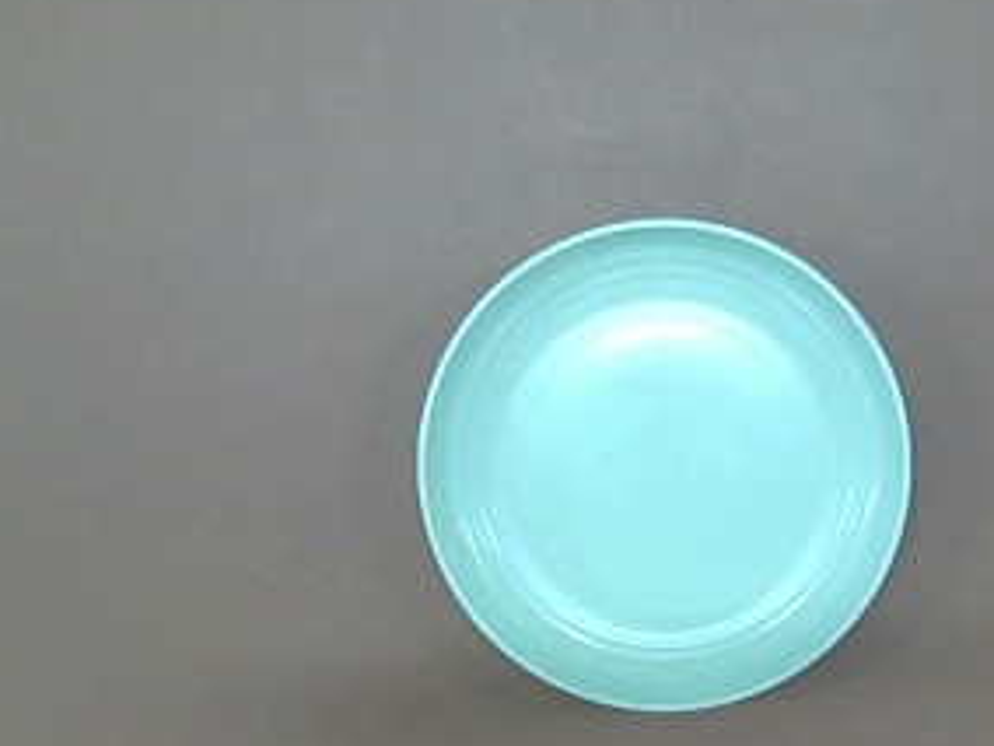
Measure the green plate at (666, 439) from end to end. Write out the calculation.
Physical size ~ 19.6 cm
Edges: (418, 465), (908, 465)
Apparent size = 908 - 418 = 490 px
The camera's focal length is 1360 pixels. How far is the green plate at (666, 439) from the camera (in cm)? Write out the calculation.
Distance from the camera = focal length * physical size / apparent size = 1360 * 19.6 / 490 = 54.4 cm
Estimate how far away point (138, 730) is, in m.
0.599
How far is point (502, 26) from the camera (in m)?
0.541
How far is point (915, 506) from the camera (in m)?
0.568
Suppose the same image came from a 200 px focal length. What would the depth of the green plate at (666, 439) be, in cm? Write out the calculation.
Distance from the camera = focal length * physical size / apparent size = 200 * 19.6 / 490 = 8.0 cm
